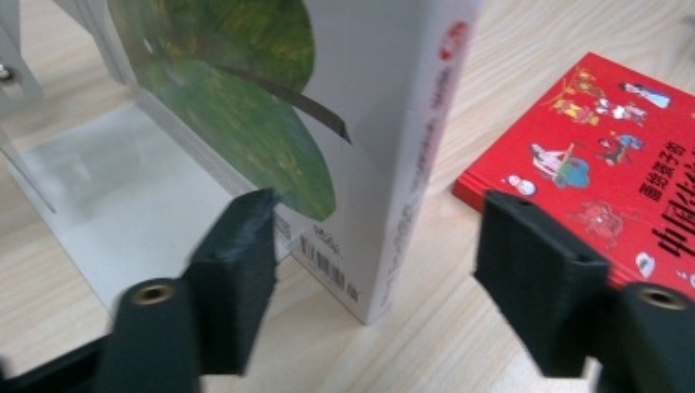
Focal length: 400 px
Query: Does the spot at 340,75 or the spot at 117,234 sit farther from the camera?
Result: the spot at 117,234
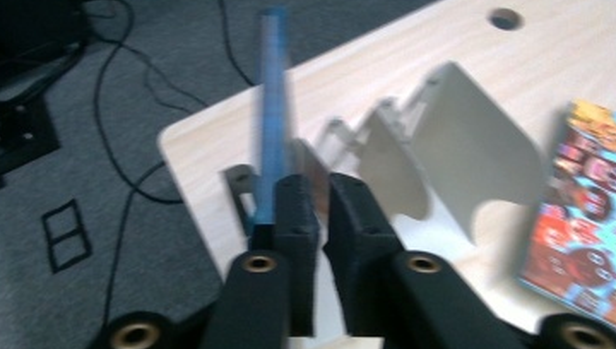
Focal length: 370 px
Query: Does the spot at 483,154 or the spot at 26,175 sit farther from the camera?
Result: the spot at 26,175
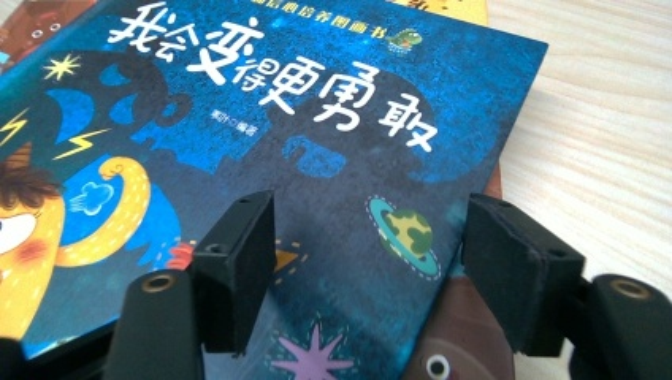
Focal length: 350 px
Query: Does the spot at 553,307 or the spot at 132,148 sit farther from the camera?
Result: the spot at 132,148
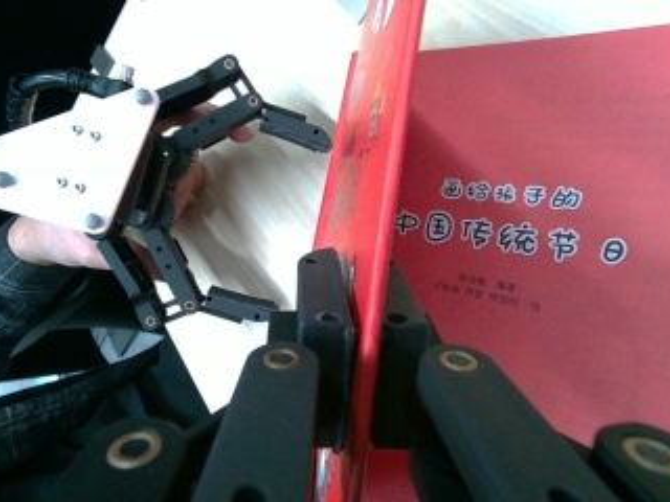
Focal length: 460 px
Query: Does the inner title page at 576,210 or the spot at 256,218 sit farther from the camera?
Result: the spot at 256,218
